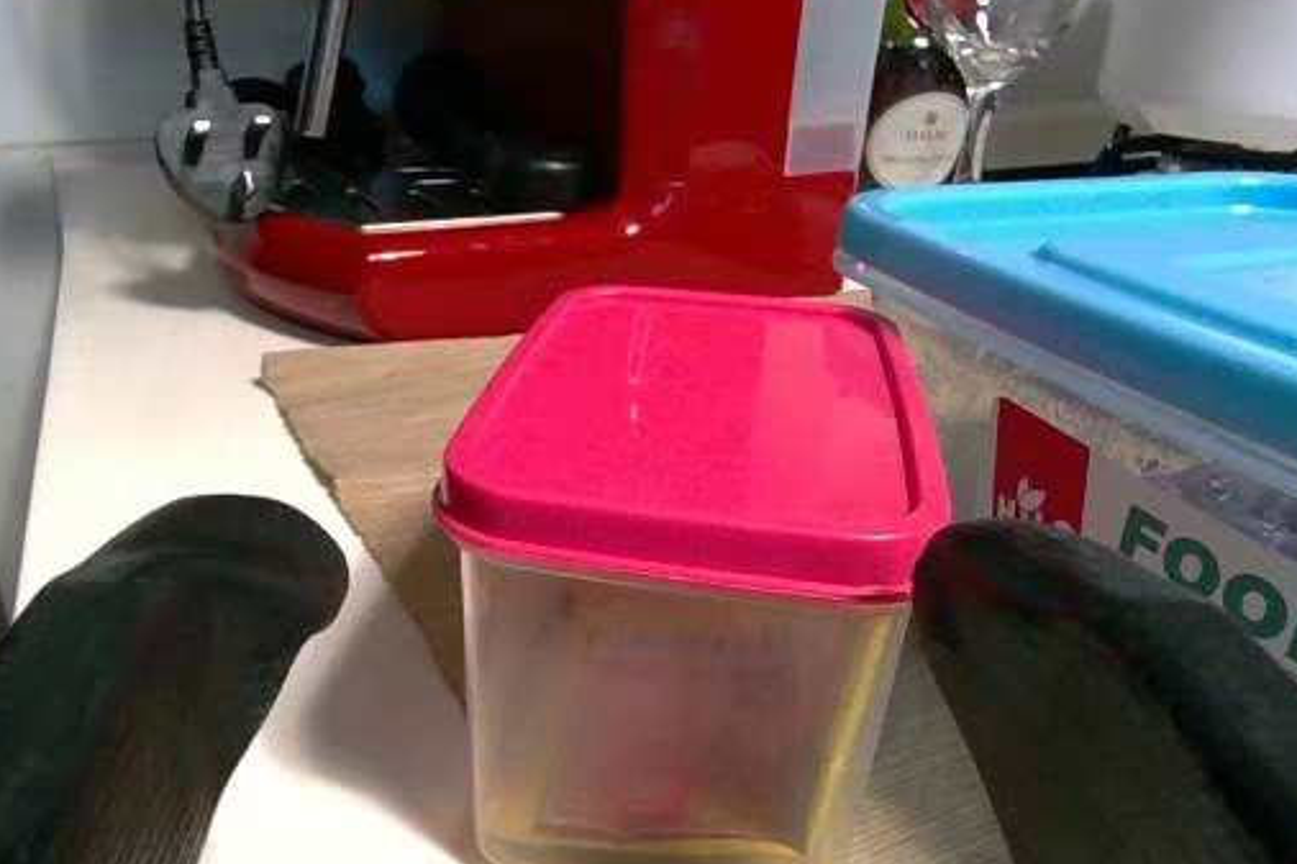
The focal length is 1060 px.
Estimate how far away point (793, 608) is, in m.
0.121
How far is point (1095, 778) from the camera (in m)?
0.074
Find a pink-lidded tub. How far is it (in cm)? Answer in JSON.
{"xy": [690, 590], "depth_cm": 12.3}
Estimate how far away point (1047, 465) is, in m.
0.157
